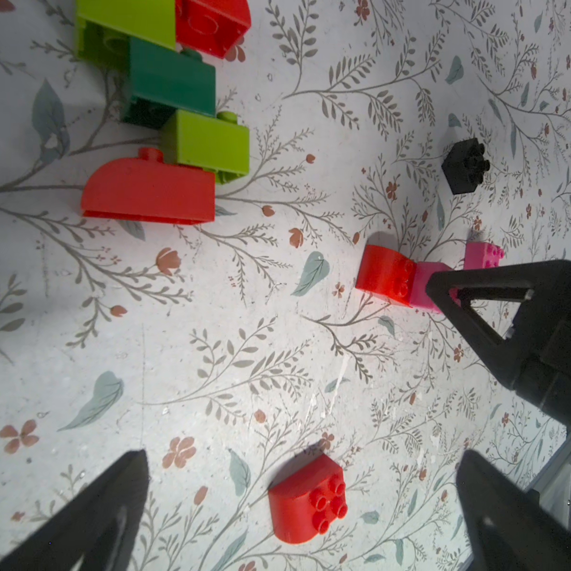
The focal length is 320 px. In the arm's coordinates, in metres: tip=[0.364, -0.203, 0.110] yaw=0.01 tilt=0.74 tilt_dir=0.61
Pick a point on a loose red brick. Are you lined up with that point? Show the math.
Loose red brick: at (307, 498)
Going straight down, the gripper lands at: (192, 376)
Gap right in the picture ≈ 0.063 m
Gap up in the picture ≈ -0.081 m
Picture right, in the arm's axes = (cos(yaw), sin(yaw)) = (cos(0.01), sin(0.01)) = (1.000, 0.010)
Picture up, in the arm's axes = (-sin(yaw), cos(yaw)) = (-0.010, 1.000)
Move = gap right · picture right + gap up · picture up = 0.063 · (1.000, 0.010) + (-0.081) · (-0.010, 1.000) = (0.064, -0.080) m
Goal = tip + move = (0.364, -0.203) + (0.064, -0.080) = (0.428, -0.283) m
Length of the move = √(0.064² + (-0.080)²) = 0.102 m
Lined up (within 0.02 m)? 0.102 ≥ 0.02, so no
